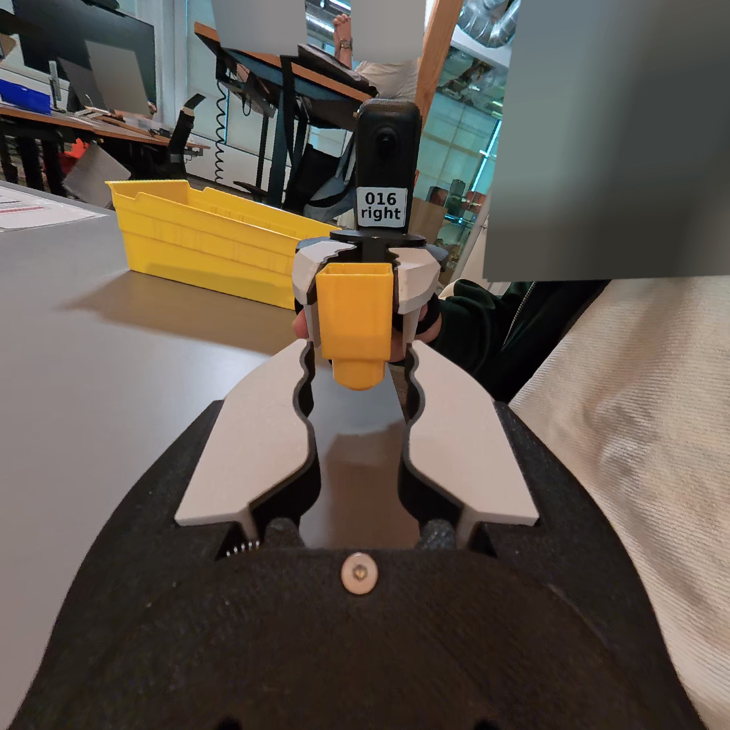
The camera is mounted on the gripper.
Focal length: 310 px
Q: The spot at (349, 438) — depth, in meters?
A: Depth: 0.262 meters.
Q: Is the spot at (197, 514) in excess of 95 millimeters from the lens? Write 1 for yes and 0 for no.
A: 0
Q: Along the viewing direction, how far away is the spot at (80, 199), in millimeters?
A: About 2534 millimeters from the camera.
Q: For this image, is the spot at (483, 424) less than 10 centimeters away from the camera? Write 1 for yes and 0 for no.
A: 1
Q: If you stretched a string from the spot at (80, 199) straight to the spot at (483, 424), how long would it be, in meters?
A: 3.694 meters or so.
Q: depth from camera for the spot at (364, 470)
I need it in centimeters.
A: I'd estimate 23.7 centimeters.
